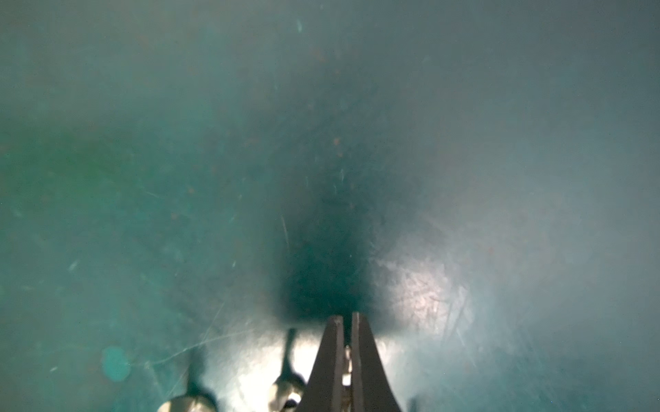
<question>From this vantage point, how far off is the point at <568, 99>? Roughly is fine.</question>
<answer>10 cm</answer>
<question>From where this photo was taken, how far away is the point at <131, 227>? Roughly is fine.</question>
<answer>10 cm</answer>
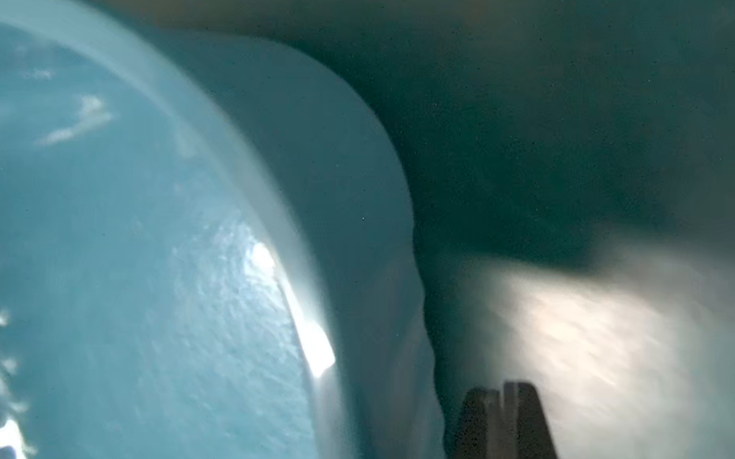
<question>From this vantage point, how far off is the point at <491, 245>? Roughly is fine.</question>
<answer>13 cm</answer>
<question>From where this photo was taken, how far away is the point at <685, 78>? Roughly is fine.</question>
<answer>10 cm</answer>
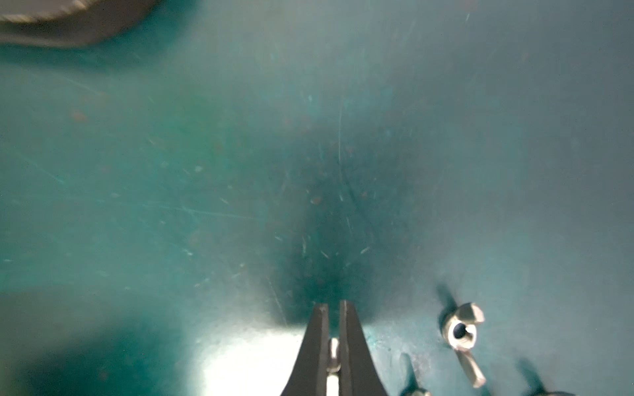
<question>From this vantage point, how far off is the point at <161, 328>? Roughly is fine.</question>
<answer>12 cm</answer>
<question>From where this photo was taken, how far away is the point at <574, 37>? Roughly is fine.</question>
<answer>13 cm</answer>
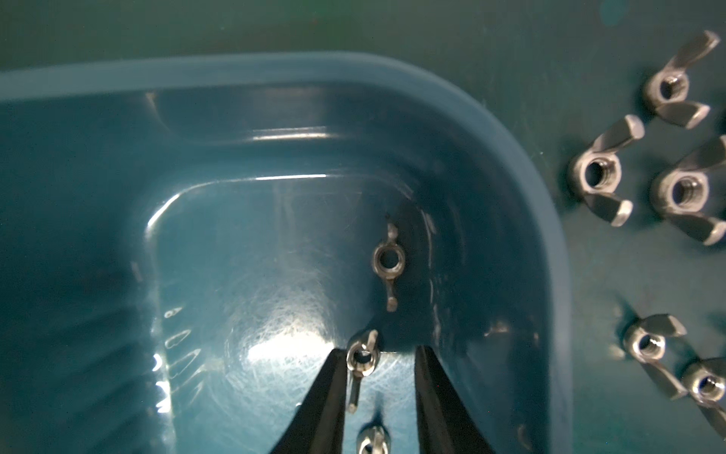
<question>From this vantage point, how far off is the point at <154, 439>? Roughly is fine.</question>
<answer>12 cm</answer>
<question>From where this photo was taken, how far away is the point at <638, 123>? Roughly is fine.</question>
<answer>10 cm</answer>
